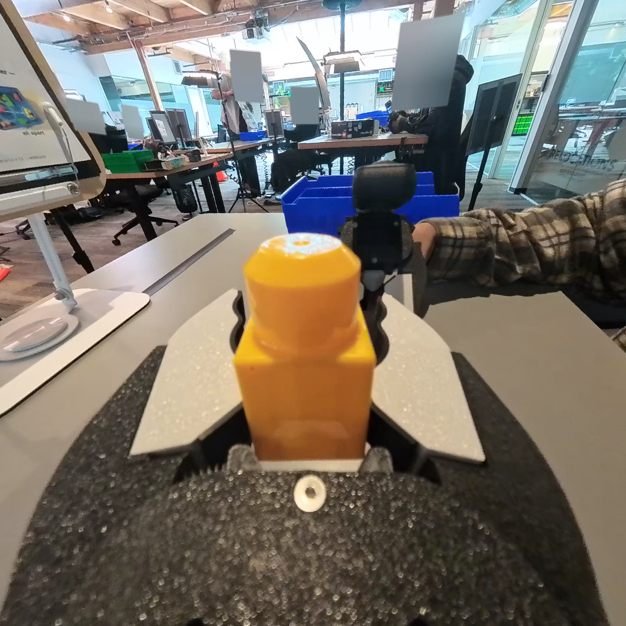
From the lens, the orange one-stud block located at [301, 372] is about 0.059m away.
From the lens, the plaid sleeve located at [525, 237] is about 0.332m away.
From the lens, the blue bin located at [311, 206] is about 0.433m away.
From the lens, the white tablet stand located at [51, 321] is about 0.339m away.
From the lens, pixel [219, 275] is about 0.449m away.
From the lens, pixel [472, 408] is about 0.071m away.
